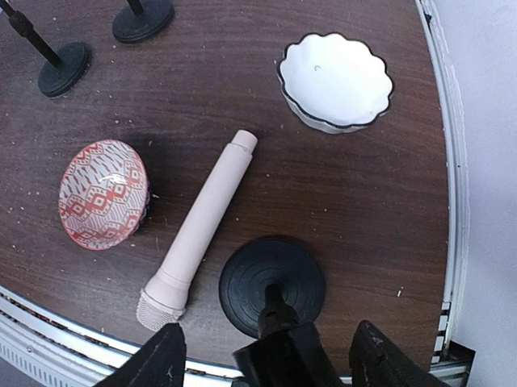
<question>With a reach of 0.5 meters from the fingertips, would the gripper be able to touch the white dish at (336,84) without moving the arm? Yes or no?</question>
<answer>Yes.</answer>
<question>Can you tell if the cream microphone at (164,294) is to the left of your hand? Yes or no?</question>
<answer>Yes.</answer>
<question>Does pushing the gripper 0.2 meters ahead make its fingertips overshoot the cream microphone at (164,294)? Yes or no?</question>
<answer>Yes.</answer>
